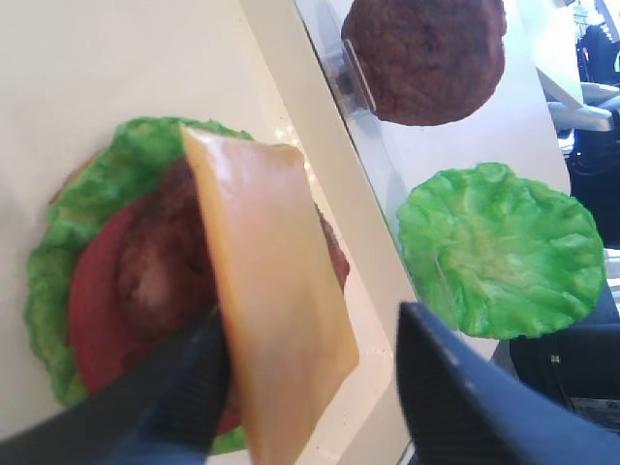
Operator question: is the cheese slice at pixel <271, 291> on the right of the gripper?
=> No
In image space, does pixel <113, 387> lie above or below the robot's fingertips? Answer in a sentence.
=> In the frame, pixel <113, 387> is below the robot's fingertips.
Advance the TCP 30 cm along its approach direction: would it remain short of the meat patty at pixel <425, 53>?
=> No
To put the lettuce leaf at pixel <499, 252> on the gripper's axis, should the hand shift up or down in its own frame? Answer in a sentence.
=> In the gripper's frame, pointing straight at the lettuce leaf at pixel <499, 252> requires the gripper to move down.
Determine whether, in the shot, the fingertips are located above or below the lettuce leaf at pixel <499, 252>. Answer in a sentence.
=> The fingertips appear below the lettuce leaf at pixel <499, 252> in the shot.
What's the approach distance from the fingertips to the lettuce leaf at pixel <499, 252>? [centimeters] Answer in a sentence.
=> Depth-wise, along the approach, the lettuce leaf at pixel <499, 252> lies in front of the fingers by 14.8 cm.
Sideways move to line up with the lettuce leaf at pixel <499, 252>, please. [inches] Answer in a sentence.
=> Measured left/right from the fingertips, the lettuce leaf at pixel <499, 252> sits 4.4 in to the right.
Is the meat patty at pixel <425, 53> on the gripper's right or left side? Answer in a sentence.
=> To center on the meat patty at pixel <425, 53>, the arm must translate right.
